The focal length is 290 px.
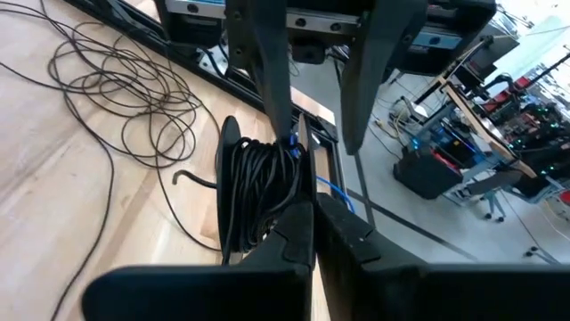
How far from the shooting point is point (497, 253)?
114.81 inches

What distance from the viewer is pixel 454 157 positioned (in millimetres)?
2799

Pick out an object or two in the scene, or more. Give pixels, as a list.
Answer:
- cords [259, 191]

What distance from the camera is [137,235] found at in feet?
1.02

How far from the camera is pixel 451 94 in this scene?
9.591 feet

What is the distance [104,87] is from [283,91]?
1.234ft

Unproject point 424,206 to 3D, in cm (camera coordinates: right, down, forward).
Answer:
(131.1, 44.8, 266.2)

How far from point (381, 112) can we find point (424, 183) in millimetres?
1221

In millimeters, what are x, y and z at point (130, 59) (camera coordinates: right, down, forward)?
(-254, -164, 474)

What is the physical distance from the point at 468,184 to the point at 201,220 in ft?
10.91

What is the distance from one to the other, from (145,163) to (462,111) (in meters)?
3.09

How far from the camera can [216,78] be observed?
1.844 ft

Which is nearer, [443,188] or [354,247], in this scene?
[354,247]

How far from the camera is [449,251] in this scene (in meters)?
2.41

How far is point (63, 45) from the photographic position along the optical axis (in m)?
0.41

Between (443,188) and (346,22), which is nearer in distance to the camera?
(346,22)

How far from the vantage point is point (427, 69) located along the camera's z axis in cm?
20.0

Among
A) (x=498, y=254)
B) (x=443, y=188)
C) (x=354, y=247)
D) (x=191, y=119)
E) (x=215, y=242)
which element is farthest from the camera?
(x=498, y=254)
